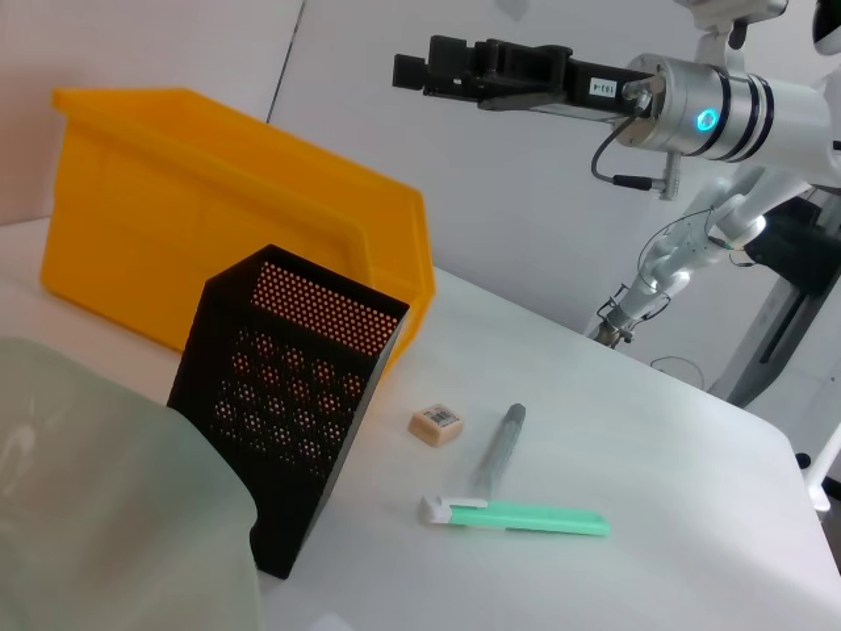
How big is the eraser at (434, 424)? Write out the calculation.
Physical span: about 2.9 cm
Edge pixels: (416, 412), (454, 437)
Apparent span = sqrt((454 - 416)^2 + (437 - 412)^2) = 45 px
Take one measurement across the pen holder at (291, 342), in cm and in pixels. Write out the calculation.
Physical span: about 7.2 cm
Edge pixels: (179, 370), (350, 443)
Apparent span = sqrt((350 - 179)^2 + (443 - 370)^2) = 186 px
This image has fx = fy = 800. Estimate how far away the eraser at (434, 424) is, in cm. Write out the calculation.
Depth = focal length * physical span / apparent span = 800 * 2.9 / 45 = 51.6 cm
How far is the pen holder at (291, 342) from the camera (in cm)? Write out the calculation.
Depth = focal length * physical span / apparent span = 800 * 7.2 / 186 = 31.0 cm
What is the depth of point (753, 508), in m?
0.580
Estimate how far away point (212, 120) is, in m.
0.548
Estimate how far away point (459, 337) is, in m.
0.672
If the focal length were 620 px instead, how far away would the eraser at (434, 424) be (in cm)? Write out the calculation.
Depth = focal length * physical span / apparent span = 620 * 2.9 / 45 = 40.0 cm
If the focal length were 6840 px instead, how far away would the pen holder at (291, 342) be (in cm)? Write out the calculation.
Depth = focal length * physical span / apparent span = 6840 * 7.2 / 186 = 264.8 cm
